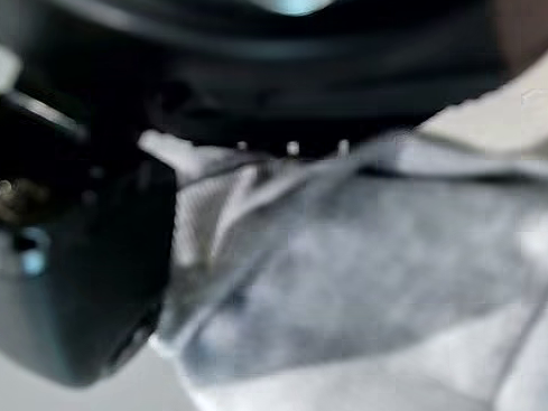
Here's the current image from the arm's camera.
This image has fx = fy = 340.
Q1. How far is pixel (451, 267) from where the picture was taken? (in cm)
A1. I'd estimate 11.4 cm.

Q2. How much distance separates the camera from pixel (424, 119)? (in cm)
A2. The camera is 8.1 cm from pixel (424, 119).

Q3. How far off is pixel (414, 157) from pixel (351, 374)? (in cm)
A3. It's about 7.6 cm.

Q4. How far does the camera sit from pixel (48, 76)? (in cm)
A4. It's 6.7 cm away.

